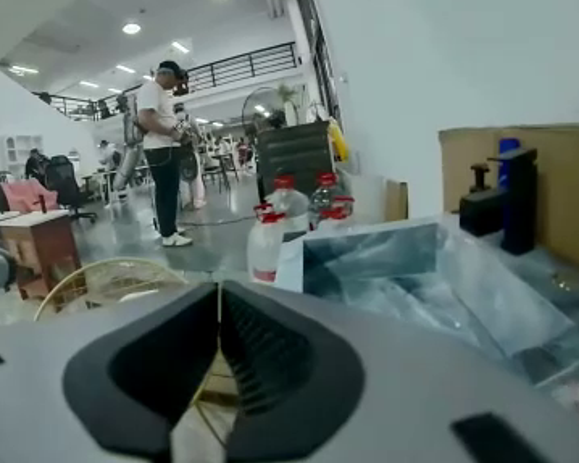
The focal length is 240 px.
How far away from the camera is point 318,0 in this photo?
1761mm

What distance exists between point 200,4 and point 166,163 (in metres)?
5.766

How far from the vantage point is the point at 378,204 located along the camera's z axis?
136.8 centimetres

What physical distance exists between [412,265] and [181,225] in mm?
2468

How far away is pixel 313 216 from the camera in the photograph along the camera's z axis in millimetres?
1487

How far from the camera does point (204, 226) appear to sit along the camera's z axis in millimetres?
2498

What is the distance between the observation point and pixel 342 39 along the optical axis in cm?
150.7

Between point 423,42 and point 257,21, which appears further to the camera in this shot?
point 257,21

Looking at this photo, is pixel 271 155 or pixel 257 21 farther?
pixel 257 21

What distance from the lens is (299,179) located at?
1.598 metres

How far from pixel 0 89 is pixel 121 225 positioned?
415.2 centimetres

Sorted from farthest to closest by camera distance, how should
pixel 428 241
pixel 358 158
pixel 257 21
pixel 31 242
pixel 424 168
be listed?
1. pixel 257 21
2. pixel 358 158
3. pixel 31 242
4. pixel 424 168
5. pixel 428 241

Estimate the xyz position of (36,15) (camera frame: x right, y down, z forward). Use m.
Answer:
(-2.145, -1.794, 0.783)

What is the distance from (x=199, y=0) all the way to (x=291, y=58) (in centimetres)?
298.6

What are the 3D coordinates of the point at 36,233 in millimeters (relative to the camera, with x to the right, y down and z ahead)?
(-1805, 151, 1206)

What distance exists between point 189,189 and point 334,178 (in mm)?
2378

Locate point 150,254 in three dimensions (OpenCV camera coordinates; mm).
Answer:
(-1169, 249, 1915)

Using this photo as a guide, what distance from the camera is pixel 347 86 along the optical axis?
1808mm

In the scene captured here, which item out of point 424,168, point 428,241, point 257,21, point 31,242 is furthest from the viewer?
point 257,21

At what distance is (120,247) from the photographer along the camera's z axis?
208.7 cm

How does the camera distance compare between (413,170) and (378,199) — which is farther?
(378,199)

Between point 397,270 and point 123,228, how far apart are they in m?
3.117

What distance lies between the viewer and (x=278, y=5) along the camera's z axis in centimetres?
469.0
